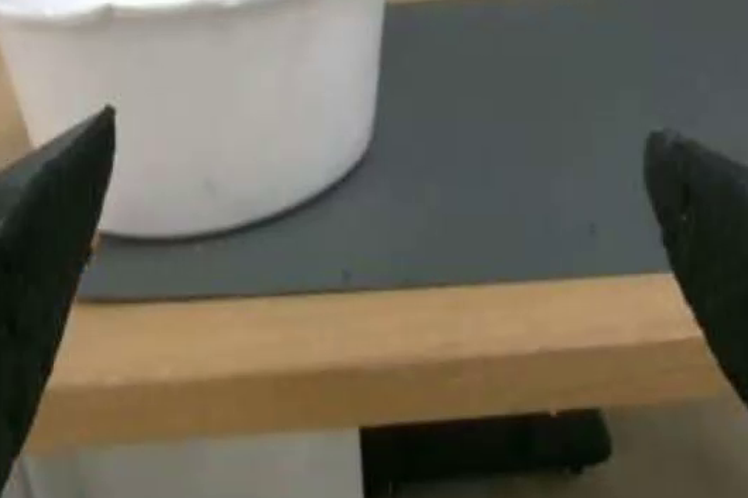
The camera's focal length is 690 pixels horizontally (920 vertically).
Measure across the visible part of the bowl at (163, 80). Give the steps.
Actual span ≈ 18.2 cm
Edges: (20, 109), (381, 37)
Span in pixels = sqrt((381 - 20)^2 + (109 - 37)^2) = 368 px
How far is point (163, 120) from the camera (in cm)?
30.6
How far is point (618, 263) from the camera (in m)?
0.293
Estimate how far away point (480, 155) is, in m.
0.381
